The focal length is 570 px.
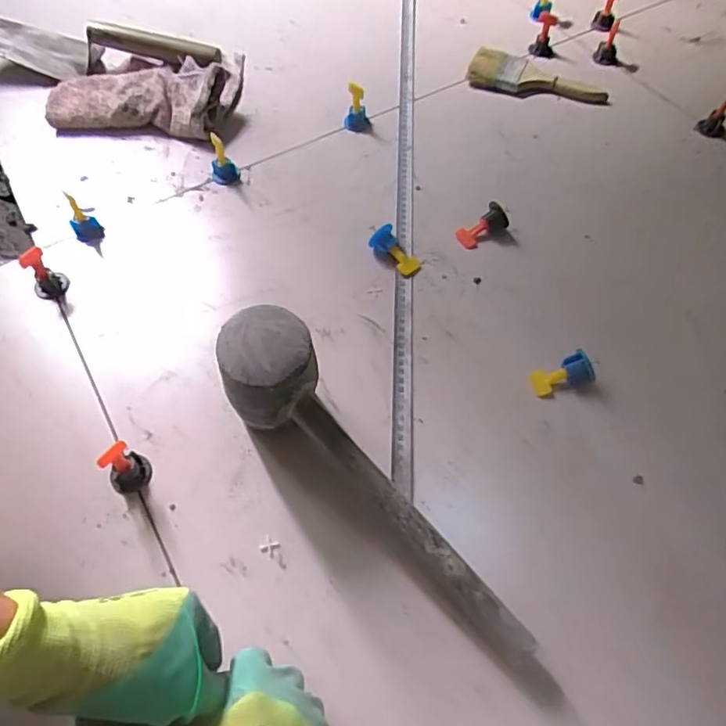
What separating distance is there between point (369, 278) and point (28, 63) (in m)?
0.58

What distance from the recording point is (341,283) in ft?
1.95

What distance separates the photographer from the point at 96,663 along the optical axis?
11.27 inches

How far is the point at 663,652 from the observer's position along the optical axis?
1.361 feet

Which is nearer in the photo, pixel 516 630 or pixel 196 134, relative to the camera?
pixel 516 630

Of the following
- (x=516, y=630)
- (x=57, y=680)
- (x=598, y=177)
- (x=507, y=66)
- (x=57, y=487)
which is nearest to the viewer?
(x=57, y=680)

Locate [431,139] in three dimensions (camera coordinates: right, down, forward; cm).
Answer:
(8.4, -27.6, 70.1)

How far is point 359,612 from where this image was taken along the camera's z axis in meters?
0.43

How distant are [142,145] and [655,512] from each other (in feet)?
2.29

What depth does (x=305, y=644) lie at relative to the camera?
421 mm

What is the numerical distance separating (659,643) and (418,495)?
206 mm

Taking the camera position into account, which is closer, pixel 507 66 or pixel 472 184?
pixel 472 184

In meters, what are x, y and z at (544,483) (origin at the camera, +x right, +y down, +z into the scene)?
(0.154, 0.102, 0.482)

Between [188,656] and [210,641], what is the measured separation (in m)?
0.04

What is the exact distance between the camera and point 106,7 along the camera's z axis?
0.89 meters

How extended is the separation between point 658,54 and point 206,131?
595 millimetres

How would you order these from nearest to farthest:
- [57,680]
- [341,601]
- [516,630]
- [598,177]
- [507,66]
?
[57,680] → [516,630] → [341,601] → [598,177] → [507,66]

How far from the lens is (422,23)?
80.2 centimetres

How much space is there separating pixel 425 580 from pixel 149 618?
0.19 m

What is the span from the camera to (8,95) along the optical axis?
2.526 feet

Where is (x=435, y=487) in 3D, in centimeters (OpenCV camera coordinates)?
(6.2, 10.6, 48.5)

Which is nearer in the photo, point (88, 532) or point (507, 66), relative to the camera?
point (88, 532)

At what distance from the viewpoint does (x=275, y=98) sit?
29.24 inches
